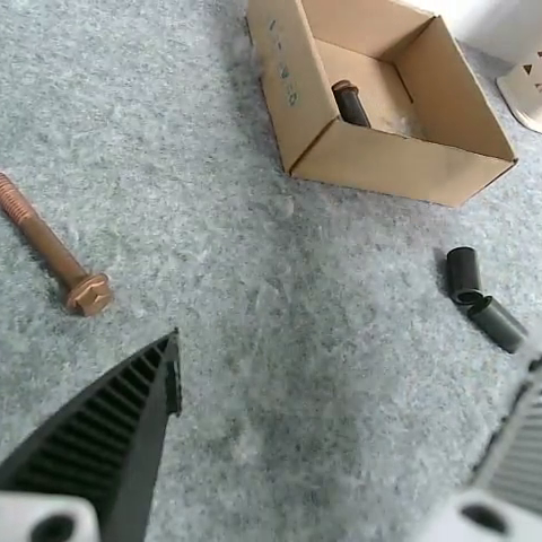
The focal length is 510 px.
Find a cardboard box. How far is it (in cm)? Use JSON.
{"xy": [382, 159], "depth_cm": 30.6}
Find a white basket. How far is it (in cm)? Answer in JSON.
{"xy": [540, 68], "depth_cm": 47.4}
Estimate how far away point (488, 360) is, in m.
0.301
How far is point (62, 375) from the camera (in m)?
0.195
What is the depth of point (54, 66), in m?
0.273
